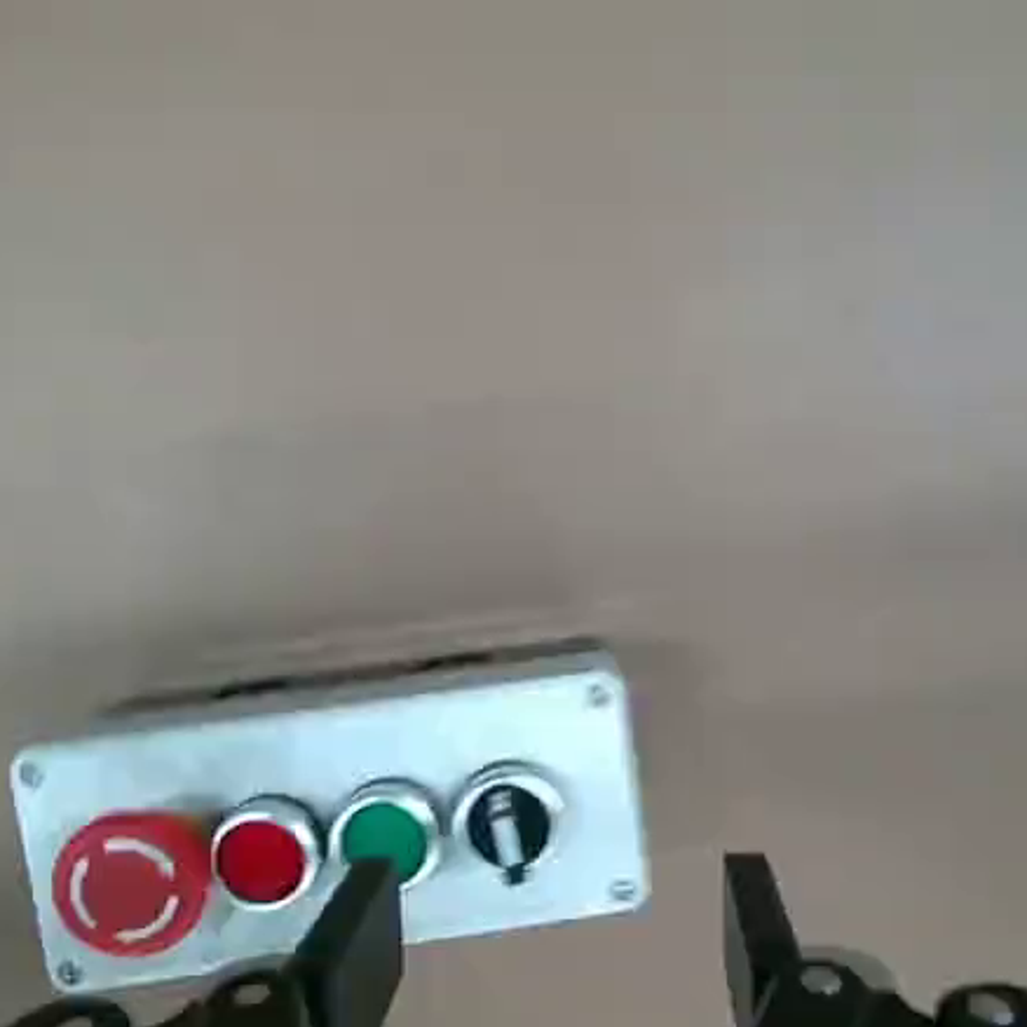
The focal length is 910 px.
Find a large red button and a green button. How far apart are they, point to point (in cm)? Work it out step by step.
Large red button: at (132, 868), depth ≈ 23.1 cm
Green button: at (383, 831), depth ≈ 24.4 cm
Difference across the image ≈ 6.2 cm
Depth difference = 24.4 − 23.1 = 1.3 cm
Distance = √(difference across the image² + depth difference²) = √(6.2² + 1.3²) = 6.3 cm
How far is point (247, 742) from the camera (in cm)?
24.7
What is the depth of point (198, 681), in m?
0.32
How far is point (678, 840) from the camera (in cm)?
33.2
